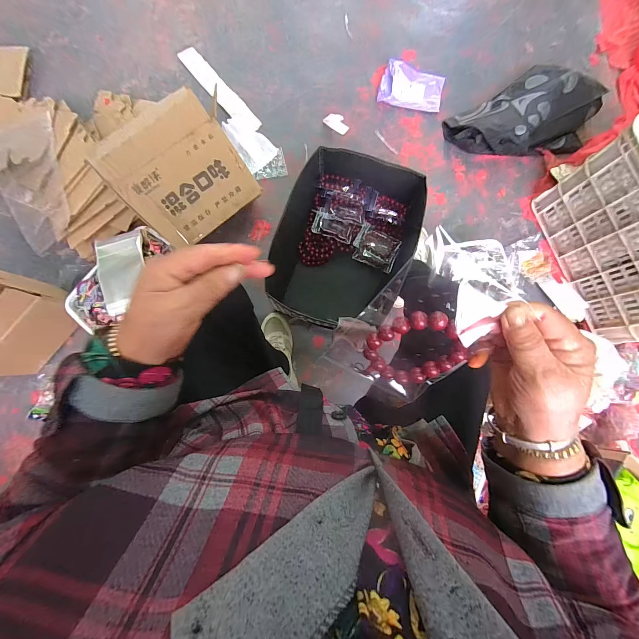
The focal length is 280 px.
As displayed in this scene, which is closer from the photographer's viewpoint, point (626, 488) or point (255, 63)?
point (626, 488)

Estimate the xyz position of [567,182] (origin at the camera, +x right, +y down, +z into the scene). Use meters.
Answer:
(0.678, -0.375, 0.772)

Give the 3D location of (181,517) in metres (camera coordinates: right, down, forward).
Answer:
(-0.091, 0.130, 0.186)

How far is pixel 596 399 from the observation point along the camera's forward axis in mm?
768

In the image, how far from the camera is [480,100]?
0.971 m

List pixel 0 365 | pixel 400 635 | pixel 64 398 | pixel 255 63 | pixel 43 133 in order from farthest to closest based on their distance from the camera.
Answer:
pixel 255 63 > pixel 43 133 > pixel 0 365 > pixel 64 398 > pixel 400 635

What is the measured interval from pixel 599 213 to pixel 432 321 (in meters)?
0.841

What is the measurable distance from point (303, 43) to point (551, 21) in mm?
902

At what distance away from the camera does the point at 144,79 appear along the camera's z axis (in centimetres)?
93.1

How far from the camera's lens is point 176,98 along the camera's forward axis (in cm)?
61.9

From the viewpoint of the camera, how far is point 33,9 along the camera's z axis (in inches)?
38.28

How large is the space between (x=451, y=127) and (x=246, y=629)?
1.184 m

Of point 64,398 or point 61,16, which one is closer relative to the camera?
point 64,398

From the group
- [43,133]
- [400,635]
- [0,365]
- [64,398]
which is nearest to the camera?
[400,635]

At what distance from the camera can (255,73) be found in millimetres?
948

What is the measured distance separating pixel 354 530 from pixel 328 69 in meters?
1.267

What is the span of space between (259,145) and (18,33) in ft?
2.990

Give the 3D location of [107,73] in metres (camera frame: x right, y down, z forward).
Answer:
(-0.693, -0.801, 0.923)

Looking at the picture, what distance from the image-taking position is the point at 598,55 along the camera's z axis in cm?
100.7

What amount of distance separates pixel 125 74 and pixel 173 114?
0.566m

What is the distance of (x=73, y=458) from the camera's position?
22.4 centimetres

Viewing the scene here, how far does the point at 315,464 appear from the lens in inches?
9.07

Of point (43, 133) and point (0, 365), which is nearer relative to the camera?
point (0, 365)
